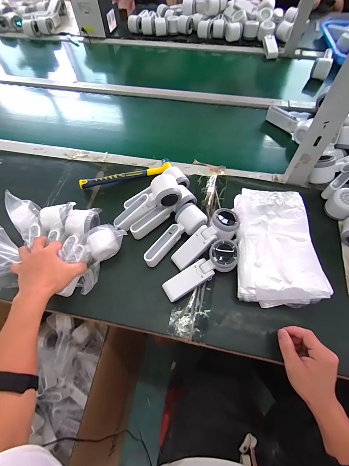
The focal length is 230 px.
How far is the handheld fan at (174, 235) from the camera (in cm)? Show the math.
Opposite edges: (143, 258), (200, 210)
Actual size ≈ 16.5 cm
Size in the image = √((200 − 143)² + (258 − 210)²) = 75 px
Distance = focal length × actual size / size in the image = 230 × 16.5 / 75 = 50.6 cm
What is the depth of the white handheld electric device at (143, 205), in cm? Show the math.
Opposite edges: (175, 179), (125, 230)
Actual size ≈ 16.0 cm
Size in the image = √((175 − 125)² + (230 − 179)²) = 71 px
Distance = focal length × actual size / size in the image = 230 × 16.0 / 71 = 51.8 cm
